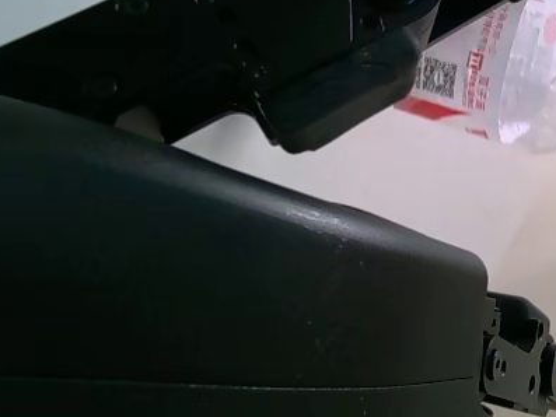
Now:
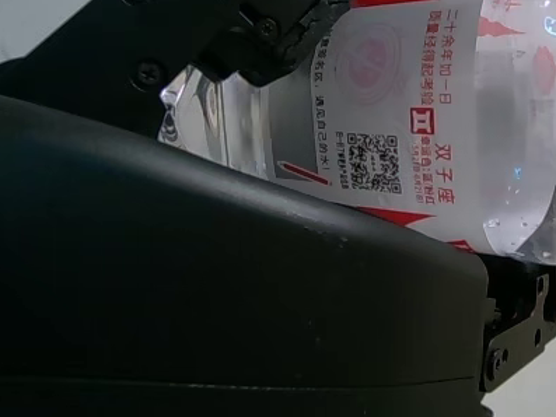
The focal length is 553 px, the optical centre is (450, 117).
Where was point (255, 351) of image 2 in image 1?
on the gripper
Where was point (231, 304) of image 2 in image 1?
on the gripper
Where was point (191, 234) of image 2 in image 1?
on the gripper
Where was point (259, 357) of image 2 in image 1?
on the gripper
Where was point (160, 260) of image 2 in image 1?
on the gripper
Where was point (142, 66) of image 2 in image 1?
on the gripper
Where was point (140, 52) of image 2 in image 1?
on the gripper
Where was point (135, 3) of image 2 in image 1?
on the gripper
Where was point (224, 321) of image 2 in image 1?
on the gripper
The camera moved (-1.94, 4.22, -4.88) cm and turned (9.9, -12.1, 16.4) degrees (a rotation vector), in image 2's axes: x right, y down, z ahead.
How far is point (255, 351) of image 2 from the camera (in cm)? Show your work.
Same point in image 1: it moves with the camera, so can't triangulate
Depth ≈ 5.8 cm
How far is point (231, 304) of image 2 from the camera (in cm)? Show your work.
Same point in image 1: it moves with the camera, so can't triangulate
Depth ≈ 5.7 cm
